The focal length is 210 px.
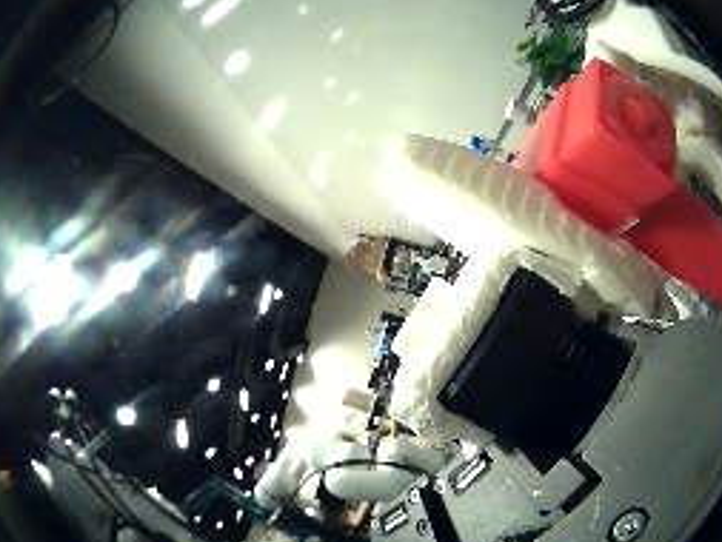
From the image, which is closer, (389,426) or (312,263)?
(389,426)

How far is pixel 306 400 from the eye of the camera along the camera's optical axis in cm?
607.0

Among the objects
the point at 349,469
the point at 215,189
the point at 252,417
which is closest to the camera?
the point at 349,469

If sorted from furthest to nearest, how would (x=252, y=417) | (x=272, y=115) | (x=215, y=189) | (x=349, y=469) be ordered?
(x=252, y=417) > (x=215, y=189) > (x=272, y=115) > (x=349, y=469)

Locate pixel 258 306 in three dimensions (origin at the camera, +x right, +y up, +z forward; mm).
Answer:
(-2182, -725, 4346)

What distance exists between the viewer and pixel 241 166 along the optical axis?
2007mm

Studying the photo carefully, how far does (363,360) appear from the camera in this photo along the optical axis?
6.096 m

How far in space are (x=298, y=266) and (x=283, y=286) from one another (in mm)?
716

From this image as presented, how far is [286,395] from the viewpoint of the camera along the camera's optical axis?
622.5cm

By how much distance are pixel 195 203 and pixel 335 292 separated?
495.0cm

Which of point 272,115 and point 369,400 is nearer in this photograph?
point 272,115

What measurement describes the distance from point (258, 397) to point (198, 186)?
506.7cm

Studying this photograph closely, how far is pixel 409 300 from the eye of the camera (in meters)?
6.253

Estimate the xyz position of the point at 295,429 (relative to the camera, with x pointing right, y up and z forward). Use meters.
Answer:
(-2.252, -5.026, 5.805)

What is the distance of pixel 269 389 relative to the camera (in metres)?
5.341

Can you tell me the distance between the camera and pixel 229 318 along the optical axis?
3.859 m

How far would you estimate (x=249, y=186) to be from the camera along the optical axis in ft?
8.331

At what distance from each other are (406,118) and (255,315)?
4.767 metres

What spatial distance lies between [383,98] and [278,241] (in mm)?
4500

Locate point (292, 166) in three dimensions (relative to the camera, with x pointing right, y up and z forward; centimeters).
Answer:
(-57.8, 86.2, 167.8)

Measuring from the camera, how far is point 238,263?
384.9 cm

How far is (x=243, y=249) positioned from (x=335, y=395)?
482.5 cm

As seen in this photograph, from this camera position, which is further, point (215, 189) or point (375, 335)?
point (375, 335)
